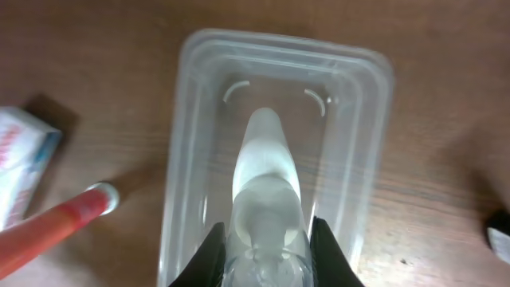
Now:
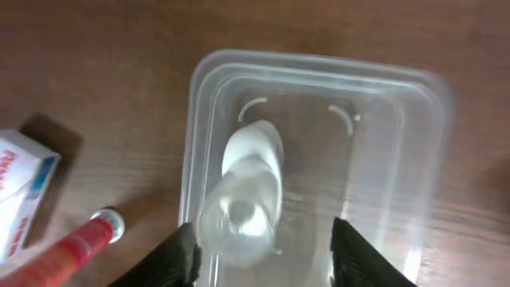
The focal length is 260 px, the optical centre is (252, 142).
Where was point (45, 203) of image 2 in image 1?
[44, 177]
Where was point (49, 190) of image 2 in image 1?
[49, 165]
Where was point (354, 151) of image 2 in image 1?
[326, 130]
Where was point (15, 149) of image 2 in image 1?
[19, 124]
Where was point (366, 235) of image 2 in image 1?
[337, 207]
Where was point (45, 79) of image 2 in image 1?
[45, 61]
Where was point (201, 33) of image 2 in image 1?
[190, 22]
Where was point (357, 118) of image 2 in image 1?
[328, 100]
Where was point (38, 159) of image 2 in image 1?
[40, 133]
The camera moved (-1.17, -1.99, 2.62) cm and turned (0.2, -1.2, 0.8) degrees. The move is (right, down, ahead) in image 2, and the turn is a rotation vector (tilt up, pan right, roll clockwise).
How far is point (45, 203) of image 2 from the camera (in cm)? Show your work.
Match in image 1: (44, 177)
Lens distortion: small
With the camera's turn undone = (44, 177) rotated by (-0.2, 1.2, -0.8) degrees = (53, 180)
Parallax in y = 180 - 203 = -23 px
Pixels from centre = 180 - 142 = 38 px
Depth = (focal length * move down - pixels from centre * move ahead) / parallax = (260 * (-1.99) - 38 * 2.62) / (-23) = (-517.4 - 99.56) / (-23) = -616.96 / (-23) = 26.8 cm
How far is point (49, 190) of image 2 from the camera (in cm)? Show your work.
Match in image 1: (49, 165)
Lens distortion: small
With the camera's turn undone = (49, 165) rotated by (-0.2, 1.2, -0.8) degrees = (58, 168)
Parallax in y = 168 - 190 = -22 px
Pixels from centre = 168 - 142 = 26 px
Depth = (focal length * move down - pixels from centre * move ahead) / parallax = (260 * (-1.99) - 26 * 2.62) / (-22) = (-517.4 - 68.12) / (-22) = -585.52 / (-22) = 26.6 cm
